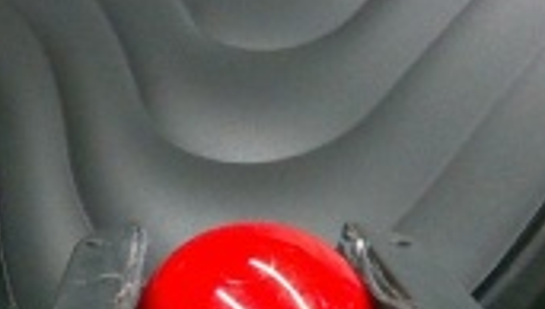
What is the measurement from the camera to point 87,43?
18.5 cm

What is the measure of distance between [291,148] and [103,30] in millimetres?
63

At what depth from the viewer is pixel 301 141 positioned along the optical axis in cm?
16.2

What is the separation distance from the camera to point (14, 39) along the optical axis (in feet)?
0.619

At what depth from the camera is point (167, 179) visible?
0.160 m

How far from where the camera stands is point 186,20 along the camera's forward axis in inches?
7.21

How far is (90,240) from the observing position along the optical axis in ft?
0.318

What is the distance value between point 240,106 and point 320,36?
0.026 meters

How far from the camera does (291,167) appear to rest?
6.29 inches

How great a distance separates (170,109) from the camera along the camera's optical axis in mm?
170

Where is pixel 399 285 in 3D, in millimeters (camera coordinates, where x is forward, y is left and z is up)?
(86, -15, -16)

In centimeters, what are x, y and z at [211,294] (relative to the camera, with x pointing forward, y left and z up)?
(8.3, 0.7, -1.7)

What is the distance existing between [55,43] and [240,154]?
2.52 inches

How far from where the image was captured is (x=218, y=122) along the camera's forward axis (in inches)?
6.58

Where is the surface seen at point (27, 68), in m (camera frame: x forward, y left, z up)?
(0.182, 0.066, 0.023)
